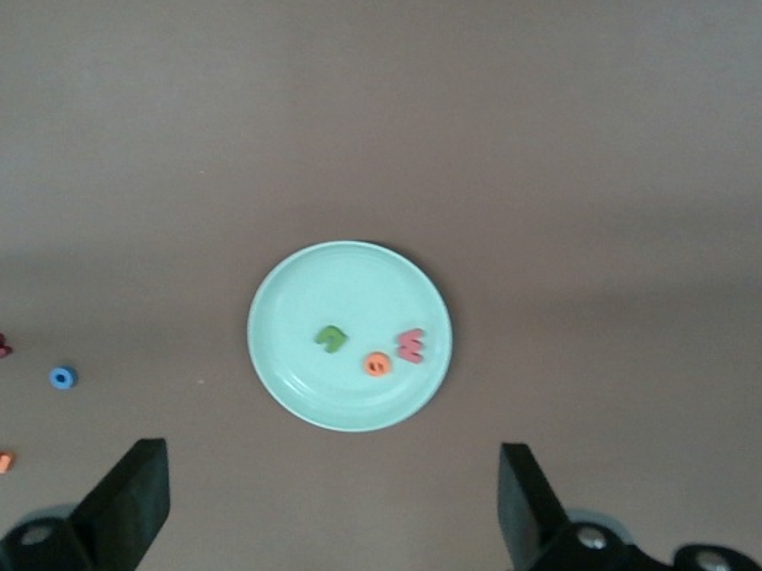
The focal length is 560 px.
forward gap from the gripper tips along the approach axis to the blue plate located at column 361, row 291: 15.5 in
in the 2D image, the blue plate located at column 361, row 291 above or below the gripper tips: above
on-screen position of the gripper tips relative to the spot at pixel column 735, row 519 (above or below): above
